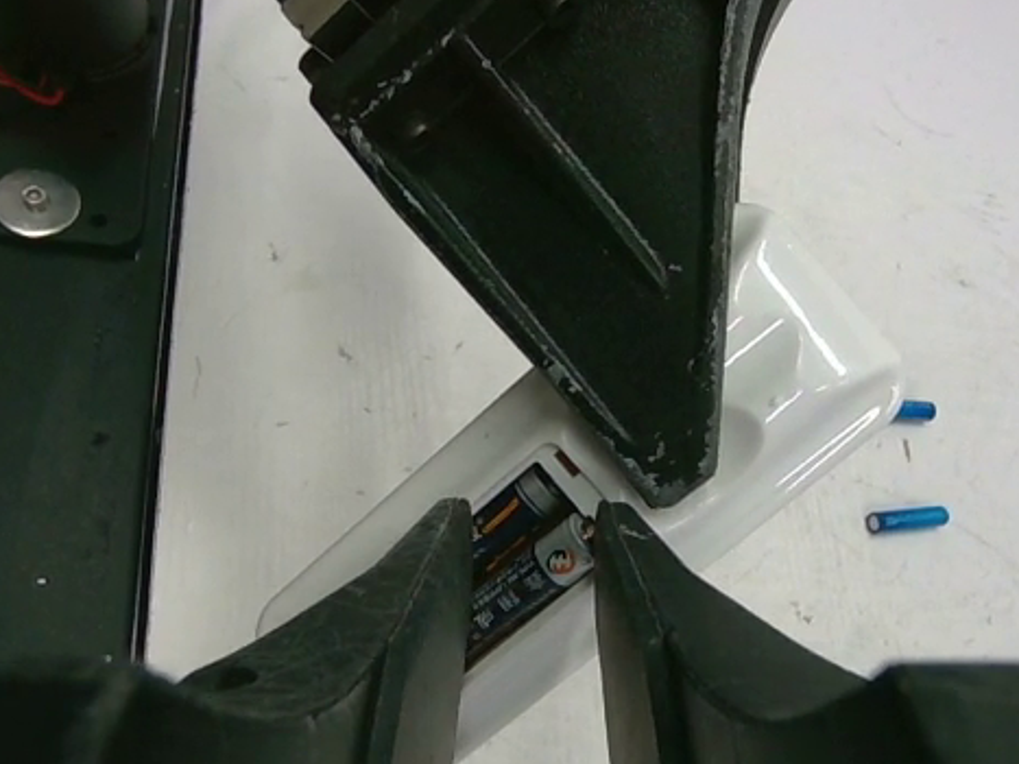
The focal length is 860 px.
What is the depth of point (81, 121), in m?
0.342
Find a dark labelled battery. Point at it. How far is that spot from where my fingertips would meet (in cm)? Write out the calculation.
Where the fingertips would meet: at (530, 524), depth ≈ 14.9 cm
Dark labelled battery: at (535, 577), depth ≈ 15.3 cm
Forward = object depth − fingertip depth = 15.3 − 14.9 = 0.4 cm
Right of the fingertips ≈ 0.1 cm
Down from the fingertips ≈ 1.0 cm
Straight-line distance = √(forward² + right² + down²) = √(0.4² + 0.1² + 1.0²) = 1.1 cm
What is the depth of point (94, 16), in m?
0.317
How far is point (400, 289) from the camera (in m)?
0.370
